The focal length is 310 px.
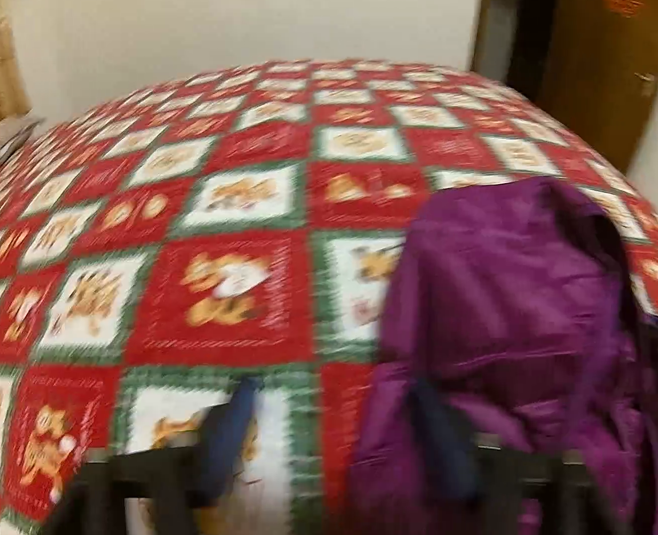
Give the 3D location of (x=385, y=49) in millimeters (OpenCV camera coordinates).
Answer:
(302, -1207, 1370)

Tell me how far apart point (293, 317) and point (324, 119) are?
0.278 m

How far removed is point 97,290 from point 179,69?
1.653 metres

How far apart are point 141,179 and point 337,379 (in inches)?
10.50

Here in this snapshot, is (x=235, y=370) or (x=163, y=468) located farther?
(x=235, y=370)

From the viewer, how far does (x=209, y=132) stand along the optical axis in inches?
12.77

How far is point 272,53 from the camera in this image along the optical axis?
1.307 meters

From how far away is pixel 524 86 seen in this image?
2574 mm

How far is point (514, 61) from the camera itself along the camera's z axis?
8.554 feet

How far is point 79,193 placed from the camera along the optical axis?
254 mm

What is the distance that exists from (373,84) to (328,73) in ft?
0.427

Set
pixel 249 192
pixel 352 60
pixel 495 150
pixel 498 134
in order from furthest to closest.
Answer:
1. pixel 352 60
2. pixel 498 134
3. pixel 495 150
4. pixel 249 192

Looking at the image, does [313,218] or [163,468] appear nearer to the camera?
[163,468]

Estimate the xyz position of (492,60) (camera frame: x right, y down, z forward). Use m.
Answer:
(1.925, -2.551, 2.719)

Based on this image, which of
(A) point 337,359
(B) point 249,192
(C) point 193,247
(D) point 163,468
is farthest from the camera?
(B) point 249,192

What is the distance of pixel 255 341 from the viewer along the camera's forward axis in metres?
0.135

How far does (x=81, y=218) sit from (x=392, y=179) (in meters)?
0.282

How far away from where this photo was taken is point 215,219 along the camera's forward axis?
0.200m

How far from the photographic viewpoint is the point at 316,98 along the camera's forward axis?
40.7 centimetres

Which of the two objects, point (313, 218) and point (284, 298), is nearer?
point (284, 298)

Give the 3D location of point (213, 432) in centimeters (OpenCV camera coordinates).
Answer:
(-3.4, 4.7, 7.6)

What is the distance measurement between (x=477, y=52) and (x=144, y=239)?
80.49 inches

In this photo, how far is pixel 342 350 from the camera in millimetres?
133
